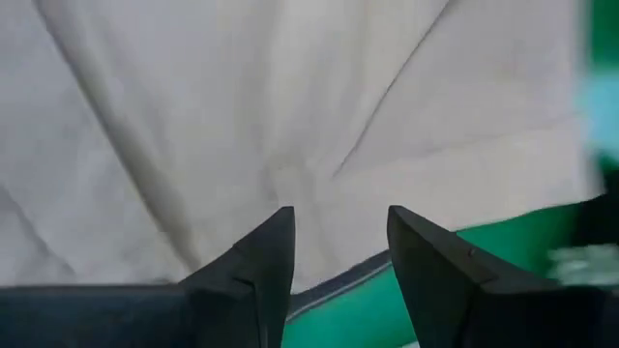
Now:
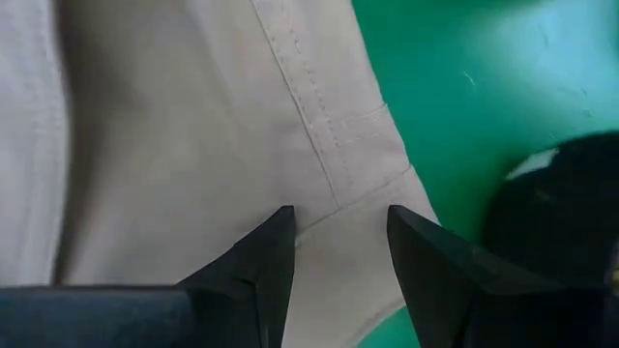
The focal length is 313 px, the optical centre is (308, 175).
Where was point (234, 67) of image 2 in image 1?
[478, 51]
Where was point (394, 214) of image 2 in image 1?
on the gripper
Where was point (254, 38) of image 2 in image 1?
[492, 39]
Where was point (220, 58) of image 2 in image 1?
[473, 44]
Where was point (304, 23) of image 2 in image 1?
[516, 40]
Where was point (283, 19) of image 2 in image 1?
[508, 34]
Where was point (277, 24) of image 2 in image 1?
[504, 36]
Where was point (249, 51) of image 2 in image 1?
[487, 45]
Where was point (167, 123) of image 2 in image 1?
[440, 68]
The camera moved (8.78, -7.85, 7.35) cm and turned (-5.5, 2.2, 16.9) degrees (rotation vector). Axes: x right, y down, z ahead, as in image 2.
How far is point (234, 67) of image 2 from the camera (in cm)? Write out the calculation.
In image 1: (478, 51)
Lens distortion: small
With the camera's turn undone = (478, 51) rotated by (5.5, -2.2, -16.9) degrees = (422, -27)
Shift in x = 422 − 234 = 188 px
Pixels from centre = 422 − 308 = 114 px
Depth = (focal length × move right − pixels from centre × move ahead) ÷ shift = (313 × 8.78 − 114 × 7.35) ÷ 188 = (2748.14 − 837.9) ÷ 188 = 1910.24 ÷ 188 = 10.2 cm
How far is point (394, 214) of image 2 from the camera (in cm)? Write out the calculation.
In image 1: it moves with the camera, so can't triangulate
Depth ≈ 9.8 cm
